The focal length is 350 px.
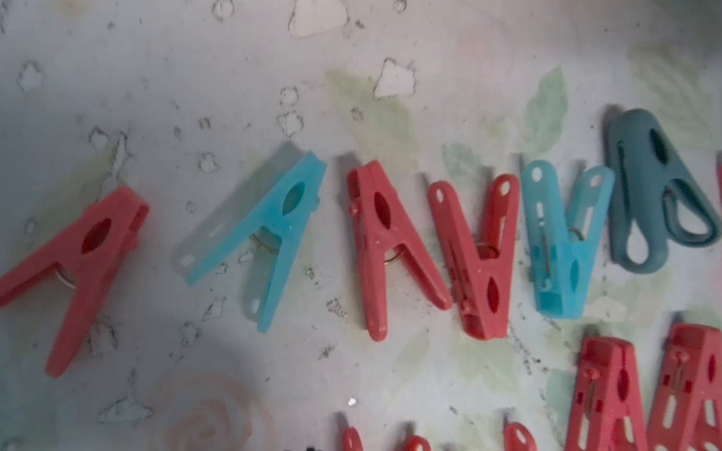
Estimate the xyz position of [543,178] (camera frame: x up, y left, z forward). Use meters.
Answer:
(0.015, -0.065, 0.144)

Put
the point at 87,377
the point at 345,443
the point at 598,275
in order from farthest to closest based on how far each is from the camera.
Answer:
the point at 598,275
the point at 345,443
the point at 87,377

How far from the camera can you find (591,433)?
0.490 ft

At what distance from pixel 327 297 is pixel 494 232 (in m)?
0.066

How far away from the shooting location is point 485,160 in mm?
148

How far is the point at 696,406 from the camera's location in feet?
0.538

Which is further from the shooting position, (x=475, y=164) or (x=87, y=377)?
(x=475, y=164)

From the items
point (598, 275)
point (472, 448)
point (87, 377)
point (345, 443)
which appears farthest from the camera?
point (598, 275)

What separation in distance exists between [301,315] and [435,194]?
0.207 feet

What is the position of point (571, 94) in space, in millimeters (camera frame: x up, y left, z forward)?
(48, -81, 162)

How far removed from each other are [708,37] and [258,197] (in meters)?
0.204

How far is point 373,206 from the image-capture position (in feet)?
0.388

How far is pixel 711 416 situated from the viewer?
178 mm

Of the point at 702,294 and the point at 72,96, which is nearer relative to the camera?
the point at 72,96

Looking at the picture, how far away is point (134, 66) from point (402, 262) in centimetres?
10.9

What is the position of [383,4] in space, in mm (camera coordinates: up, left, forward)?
(73, -6, 135)

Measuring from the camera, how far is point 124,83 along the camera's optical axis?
0.103 metres

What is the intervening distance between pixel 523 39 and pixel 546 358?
0.119m

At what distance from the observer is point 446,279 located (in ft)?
0.461

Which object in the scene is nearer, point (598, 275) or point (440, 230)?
point (440, 230)

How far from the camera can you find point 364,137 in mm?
131

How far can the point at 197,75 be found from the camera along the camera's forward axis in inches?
4.37

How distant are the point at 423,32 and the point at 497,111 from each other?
0.040 meters
